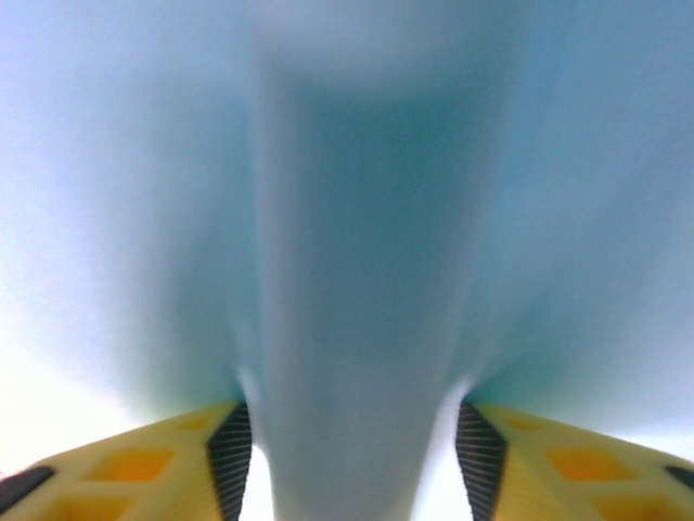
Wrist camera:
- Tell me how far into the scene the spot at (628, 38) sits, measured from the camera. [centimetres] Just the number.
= 5.9
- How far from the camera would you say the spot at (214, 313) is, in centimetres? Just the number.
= 8.3
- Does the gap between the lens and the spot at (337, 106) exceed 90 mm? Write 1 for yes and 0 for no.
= 0
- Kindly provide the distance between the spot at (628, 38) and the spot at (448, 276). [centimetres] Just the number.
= 4.3
